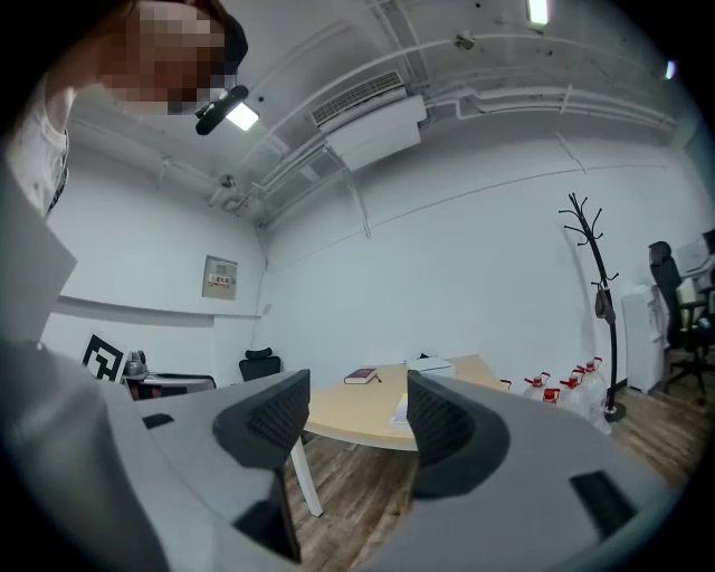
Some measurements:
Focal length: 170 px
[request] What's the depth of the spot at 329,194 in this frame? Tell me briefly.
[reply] Roughly 6.8 feet from the viewpoint.
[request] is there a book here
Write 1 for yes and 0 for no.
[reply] 1
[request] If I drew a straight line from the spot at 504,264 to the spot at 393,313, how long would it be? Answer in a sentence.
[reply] It's about 3.4 feet.
